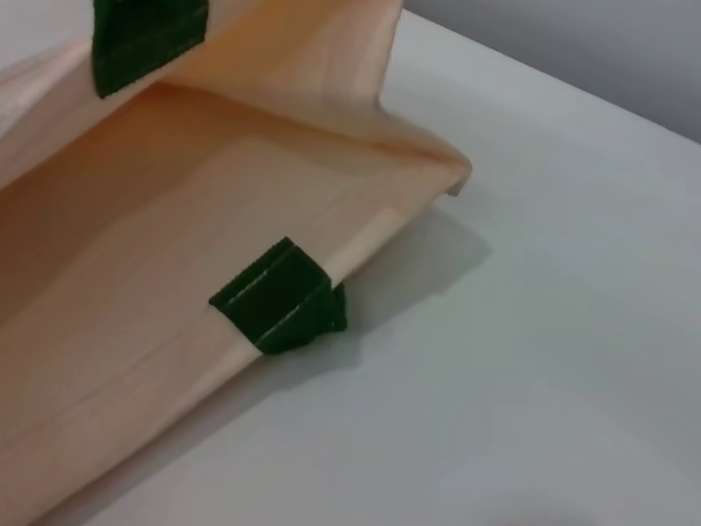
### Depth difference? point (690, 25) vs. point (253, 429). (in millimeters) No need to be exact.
64

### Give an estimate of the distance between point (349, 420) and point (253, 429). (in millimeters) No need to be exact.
41

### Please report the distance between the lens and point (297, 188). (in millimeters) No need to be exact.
383

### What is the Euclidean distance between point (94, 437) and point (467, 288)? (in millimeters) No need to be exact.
180

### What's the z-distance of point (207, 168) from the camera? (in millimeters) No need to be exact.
399

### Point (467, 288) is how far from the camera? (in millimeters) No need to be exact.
359

